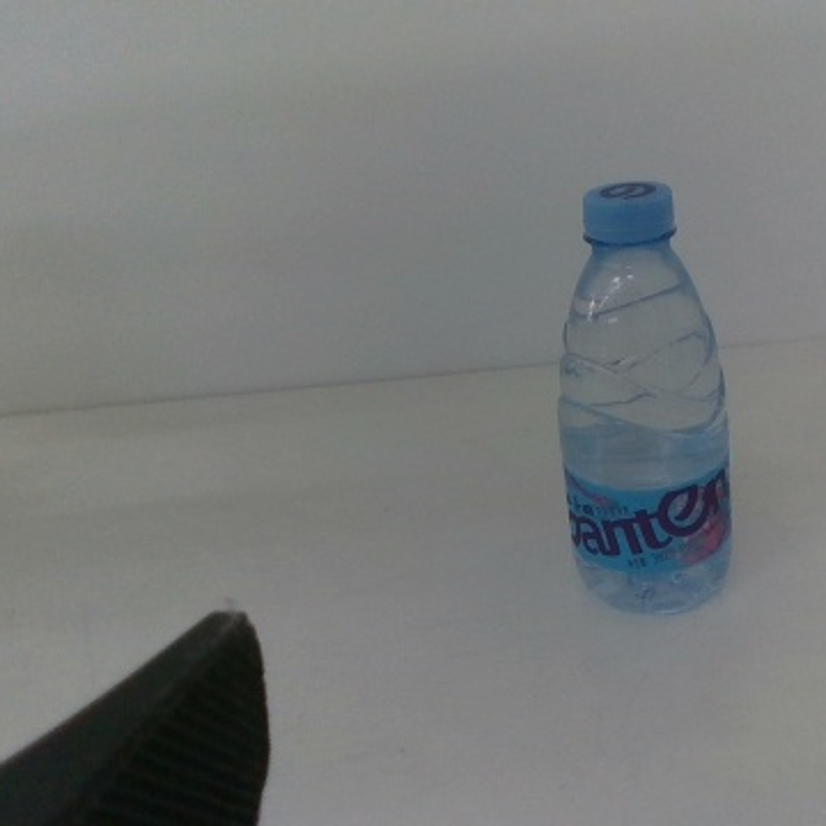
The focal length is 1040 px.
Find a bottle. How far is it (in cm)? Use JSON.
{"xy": [641, 411], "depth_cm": 37.0}
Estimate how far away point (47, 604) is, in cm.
46.5
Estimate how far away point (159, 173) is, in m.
0.60
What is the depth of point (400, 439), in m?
0.58
